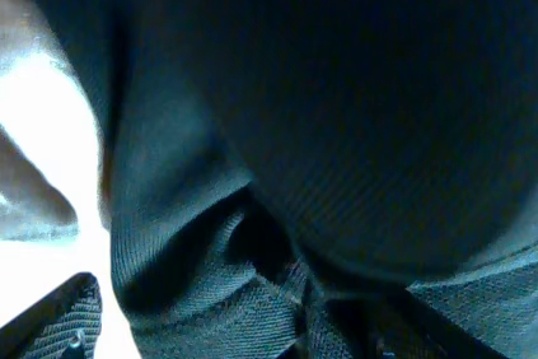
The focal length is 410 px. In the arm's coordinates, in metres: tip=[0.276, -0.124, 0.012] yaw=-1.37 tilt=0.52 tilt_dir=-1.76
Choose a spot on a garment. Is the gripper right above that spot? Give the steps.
Garment: pixel (355, 75)
Going straight down, the gripper lands at: (208, 266)
Error right in the picture ~ 0.035 m
Error up in the picture ~ 0.044 m
Picture right, in the arm's axes = (cos(yaw), sin(yaw)) = (cos(-1.37), sin(-1.37)) = (0.199, -0.980)
Picture up, in the arm's axes = (-sin(yaw), cos(yaw)) = (0.980, 0.199)
Move = error right * picture right + error up * picture up = 0.035 * (0.199, -0.980) + 0.044 * (0.980, 0.199) = (0.050, -0.026) m
New position = tip + move = (0.276, -0.124) + (0.050, -0.026) = (0.326, -0.150) m
Length of the move = sqrt(0.050**2 + (-0.026)**2) = 0.056 m
Lined up (within 0.02 m)? 0.056 >= 0.02, so no
